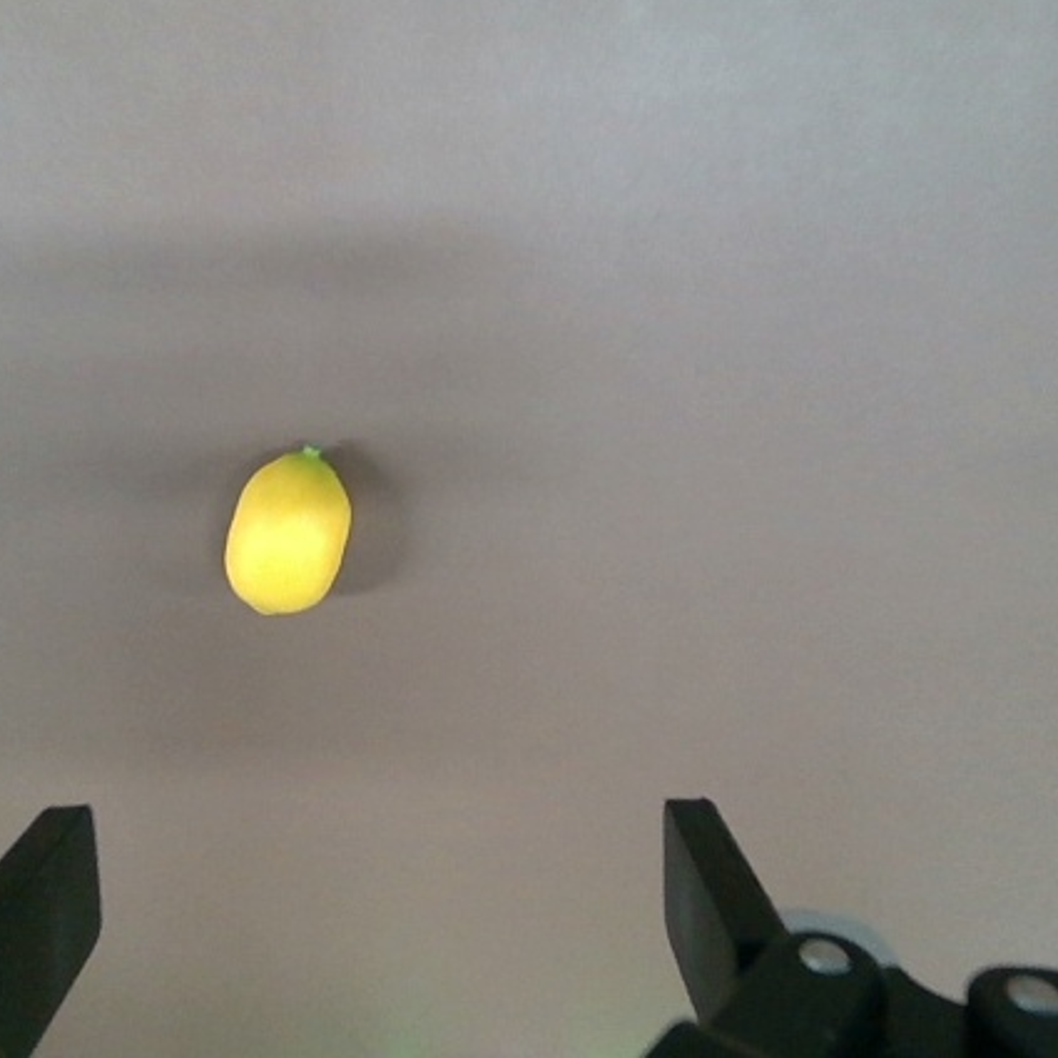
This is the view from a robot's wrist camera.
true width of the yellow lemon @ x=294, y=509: 5.7 centimeters.
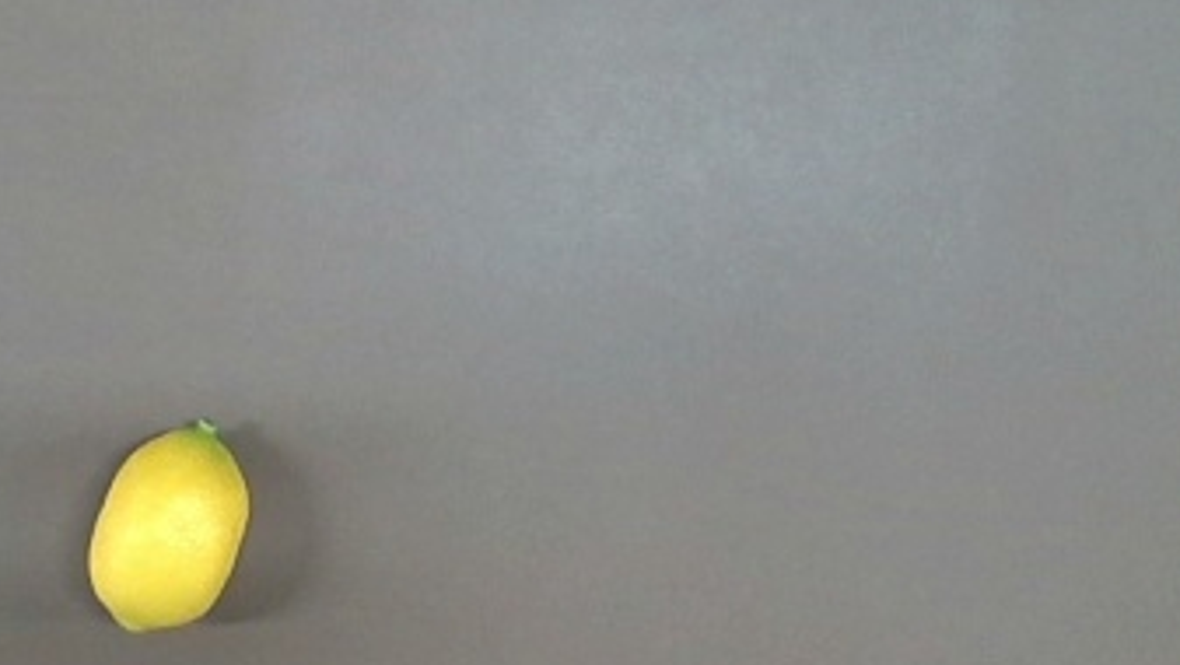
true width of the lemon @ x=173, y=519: 5.8 centimeters.
